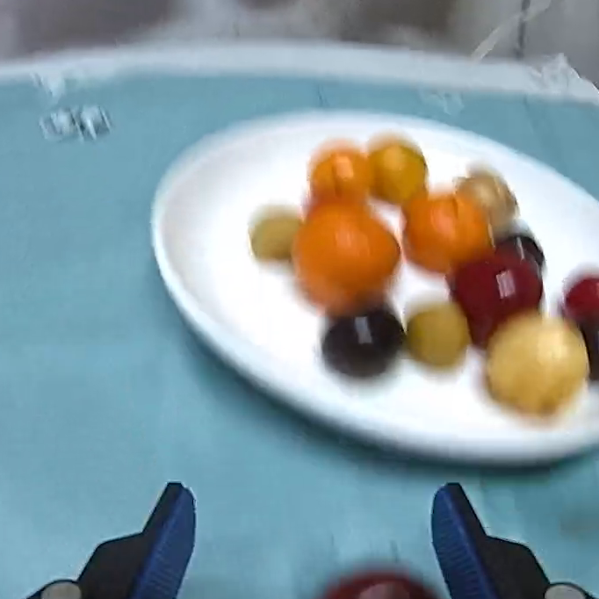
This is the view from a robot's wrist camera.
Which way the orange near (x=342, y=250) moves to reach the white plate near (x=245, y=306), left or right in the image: left.
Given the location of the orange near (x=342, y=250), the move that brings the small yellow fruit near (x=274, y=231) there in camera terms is 1.1 inches to the right, 0.6 inches down and 1.2 inches back.
